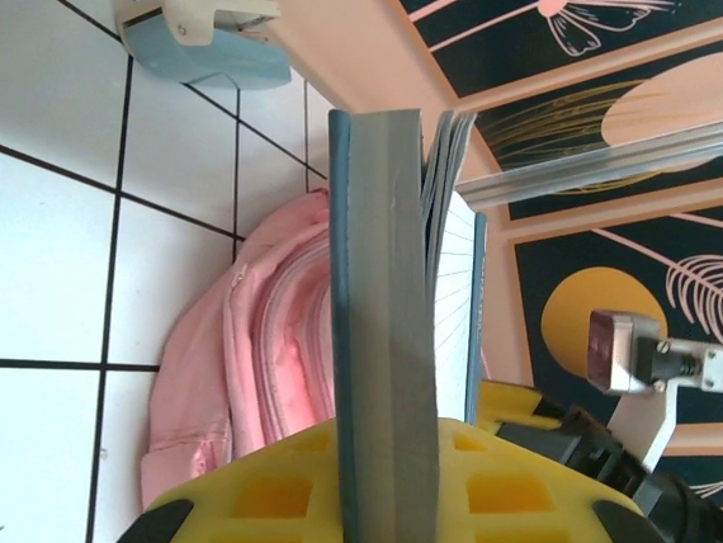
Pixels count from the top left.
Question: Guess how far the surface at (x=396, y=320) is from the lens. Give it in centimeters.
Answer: 6.1 cm

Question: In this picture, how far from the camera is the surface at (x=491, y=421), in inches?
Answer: 9.4 in

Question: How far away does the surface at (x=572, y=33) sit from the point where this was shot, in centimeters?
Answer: 52.6 cm

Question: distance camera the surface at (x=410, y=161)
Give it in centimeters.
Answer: 6.5 cm

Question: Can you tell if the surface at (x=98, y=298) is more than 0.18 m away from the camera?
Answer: Yes

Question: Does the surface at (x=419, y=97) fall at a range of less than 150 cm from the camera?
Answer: Yes

